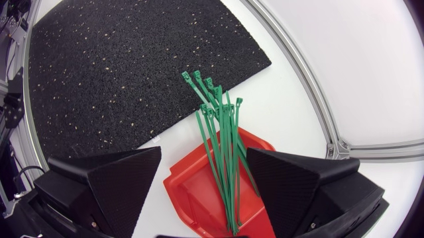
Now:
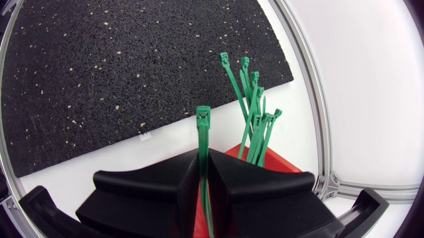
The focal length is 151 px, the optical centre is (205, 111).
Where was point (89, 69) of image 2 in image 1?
[106, 104]
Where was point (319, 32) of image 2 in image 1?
[288, 9]
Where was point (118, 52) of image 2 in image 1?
[123, 87]
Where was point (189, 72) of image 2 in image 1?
[175, 86]
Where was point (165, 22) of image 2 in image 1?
[149, 54]
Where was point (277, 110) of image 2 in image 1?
[238, 98]
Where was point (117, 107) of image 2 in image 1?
[132, 124]
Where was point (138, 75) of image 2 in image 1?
[140, 99]
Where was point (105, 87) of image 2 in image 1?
[120, 113]
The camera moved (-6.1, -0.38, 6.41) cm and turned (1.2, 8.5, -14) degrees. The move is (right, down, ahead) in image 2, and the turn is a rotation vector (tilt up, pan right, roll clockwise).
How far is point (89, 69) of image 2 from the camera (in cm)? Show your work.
Match in image 1: (106, 104)
Lens distortion: too large to triangulate
Depth by eye ≈ 14.4 cm
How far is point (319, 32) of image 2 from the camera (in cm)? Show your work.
Match in image 1: (288, 9)
Lens distortion: too large to triangulate
Depth by eye ≈ 27.2 cm
